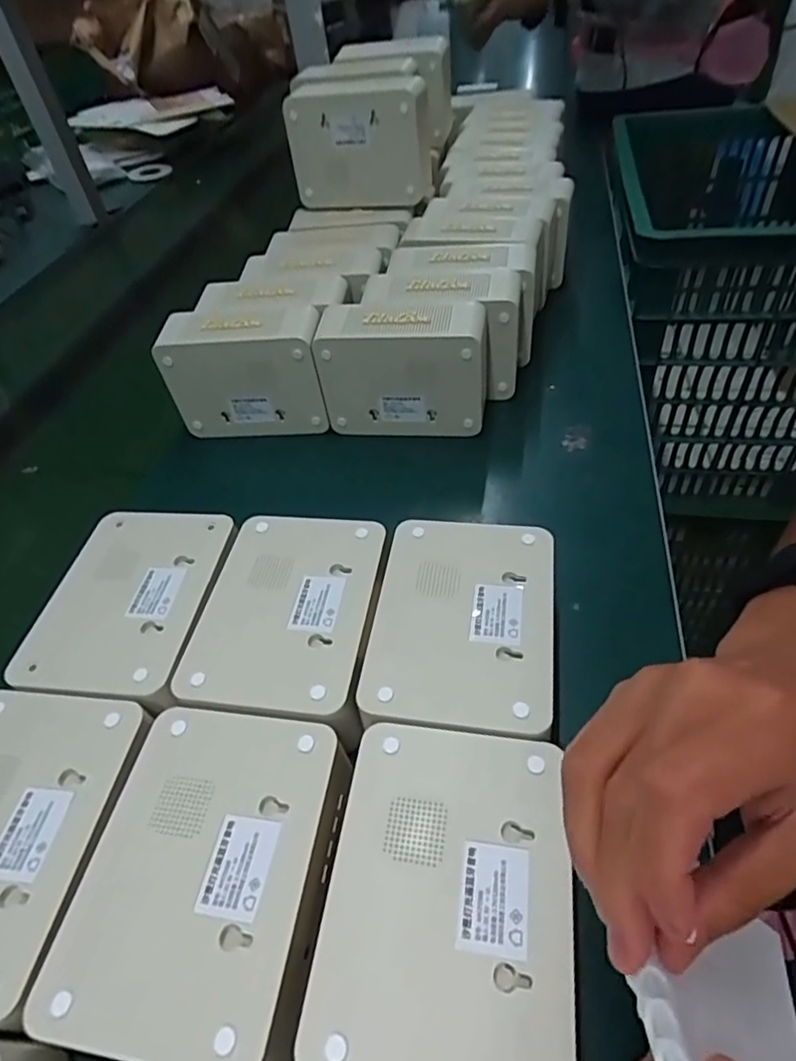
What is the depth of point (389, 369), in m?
0.494
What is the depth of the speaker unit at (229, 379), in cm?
54.4
